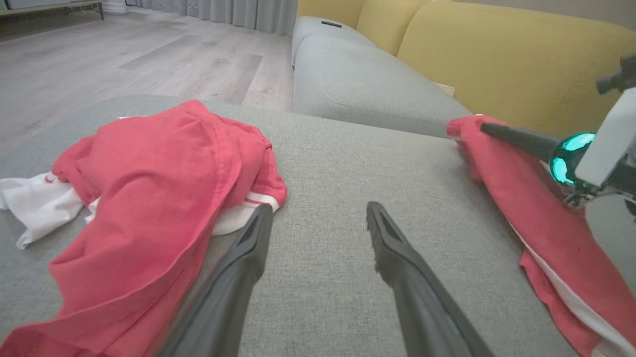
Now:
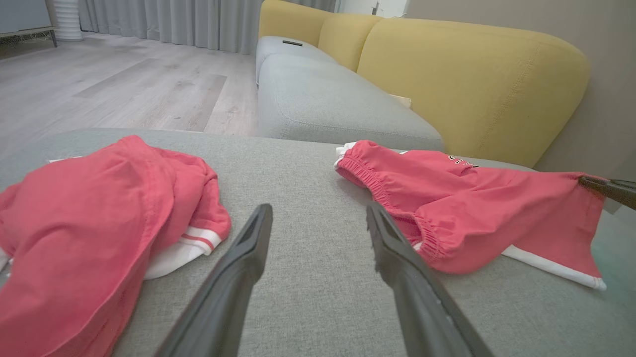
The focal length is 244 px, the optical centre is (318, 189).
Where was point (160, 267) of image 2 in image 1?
[224, 225]
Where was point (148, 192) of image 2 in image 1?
[218, 152]
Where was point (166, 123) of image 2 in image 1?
[204, 98]
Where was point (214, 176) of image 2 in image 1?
[270, 146]
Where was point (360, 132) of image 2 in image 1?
[402, 118]
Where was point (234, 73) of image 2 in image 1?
[269, 53]
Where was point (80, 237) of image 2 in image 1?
[162, 186]
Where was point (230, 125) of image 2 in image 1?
[264, 105]
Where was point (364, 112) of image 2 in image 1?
[407, 98]
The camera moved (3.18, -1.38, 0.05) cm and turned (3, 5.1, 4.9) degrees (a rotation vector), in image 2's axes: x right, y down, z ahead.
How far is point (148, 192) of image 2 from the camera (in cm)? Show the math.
In image 1: (218, 152)
Lens distortion: small
Corrected for the turn = (218, 152) rotated by (-3, -5.1, -4.9) degrees = (190, 174)
Disparity in x = 190 - 148 = 42 px
Pixels from centre = 190 - 318 = -128 px
Depth = (focal length * move right - pixels from centre * move ahead) / disparity = (244 * 3.18 - (-128) * 0.05) / 42 = (775.92 - (-6.4)) / 42 = 782.32 / 42 = 18.6 cm
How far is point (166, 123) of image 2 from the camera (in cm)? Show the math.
In image 1: (204, 98)
Lens distortion: small
Corrected for the turn = (204, 98) rotated by (-3, -5.1, -4.9) degrees = (171, 120)
Disparity in x = 171 - 166 = 5 px, too small to triangulate
Estimated depth ~ 118.6 cm
